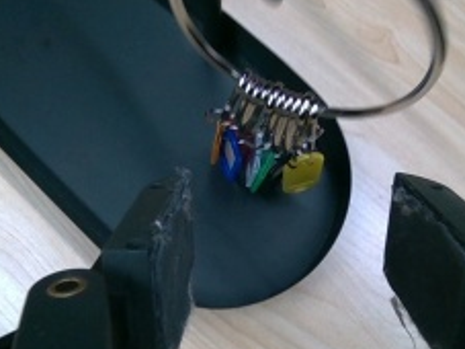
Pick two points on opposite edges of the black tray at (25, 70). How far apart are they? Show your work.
Real size ≈ 13.5 cm
Opposite edges: (53, 201), (193, 51)
Size in the image = √((193 − 53)² + (201 − 51)²) = 205 px
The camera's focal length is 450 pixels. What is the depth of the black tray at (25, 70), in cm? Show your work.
Distance from the camera = focal length × real size ÷ size in the image = 450 × 13.5 ÷ 205 = 29.6 cm
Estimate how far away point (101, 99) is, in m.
0.295
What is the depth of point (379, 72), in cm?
31.7
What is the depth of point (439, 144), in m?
0.305
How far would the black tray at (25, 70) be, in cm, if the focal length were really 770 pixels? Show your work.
Distance from the camera = focal length × real size ÷ size in the image = 770 × 13.5 ÷ 205 = 50.7 cm
